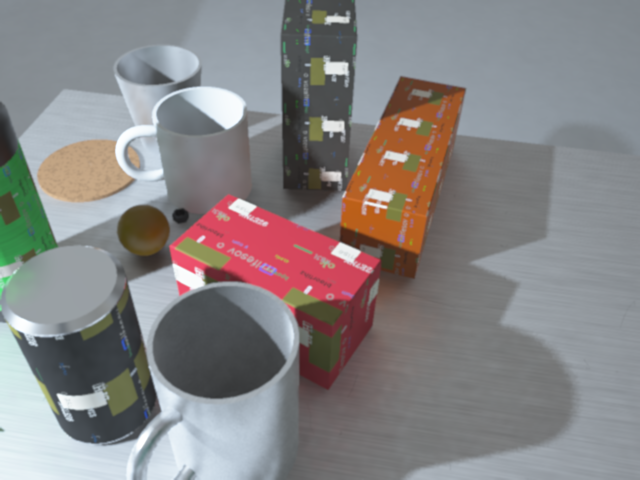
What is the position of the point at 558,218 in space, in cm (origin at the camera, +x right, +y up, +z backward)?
(22.2, 2.0, -57.5)

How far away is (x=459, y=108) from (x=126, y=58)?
324 millimetres

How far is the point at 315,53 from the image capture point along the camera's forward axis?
49.7 centimetres

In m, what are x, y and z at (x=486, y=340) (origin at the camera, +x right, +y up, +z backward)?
(0.127, -0.076, -0.471)

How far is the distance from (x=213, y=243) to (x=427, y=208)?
0.16 meters

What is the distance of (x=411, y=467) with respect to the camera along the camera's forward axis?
396 mm

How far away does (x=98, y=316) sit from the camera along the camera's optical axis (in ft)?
1.07

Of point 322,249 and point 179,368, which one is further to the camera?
point 322,249

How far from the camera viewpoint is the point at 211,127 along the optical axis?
593 millimetres

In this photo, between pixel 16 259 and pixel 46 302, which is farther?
pixel 16 259

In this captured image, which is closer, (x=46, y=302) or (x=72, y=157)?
(x=46, y=302)

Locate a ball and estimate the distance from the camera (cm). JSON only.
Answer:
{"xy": [143, 229], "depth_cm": 49.7}

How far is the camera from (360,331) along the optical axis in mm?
450

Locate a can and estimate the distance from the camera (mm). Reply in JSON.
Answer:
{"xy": [82, 341], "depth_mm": 328}

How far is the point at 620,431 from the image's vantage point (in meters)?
0.42

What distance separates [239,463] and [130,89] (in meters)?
0.37

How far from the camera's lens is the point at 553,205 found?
0.59 m

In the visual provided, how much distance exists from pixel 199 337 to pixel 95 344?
0.208ft

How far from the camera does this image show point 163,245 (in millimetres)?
516
